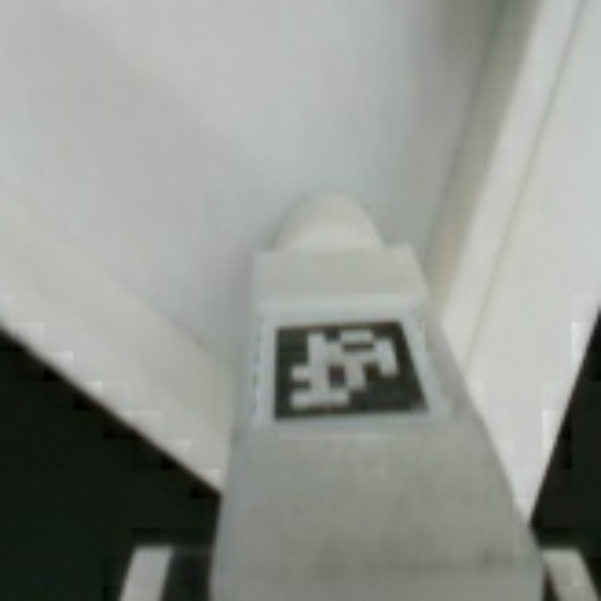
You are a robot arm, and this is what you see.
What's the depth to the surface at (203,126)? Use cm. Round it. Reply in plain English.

Somewhere near 14 cm.

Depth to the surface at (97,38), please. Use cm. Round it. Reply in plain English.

The camera is 14 cm from the surface at (97,38).

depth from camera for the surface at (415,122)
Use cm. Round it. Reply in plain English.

Around 14 cm.

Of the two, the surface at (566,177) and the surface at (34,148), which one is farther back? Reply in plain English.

Probably the surface at (34,148).

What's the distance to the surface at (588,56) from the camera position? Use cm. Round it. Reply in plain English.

I'd say 11 cm.

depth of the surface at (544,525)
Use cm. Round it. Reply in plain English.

Maybe 15 cm.

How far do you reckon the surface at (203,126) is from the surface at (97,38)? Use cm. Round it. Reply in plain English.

3 cm

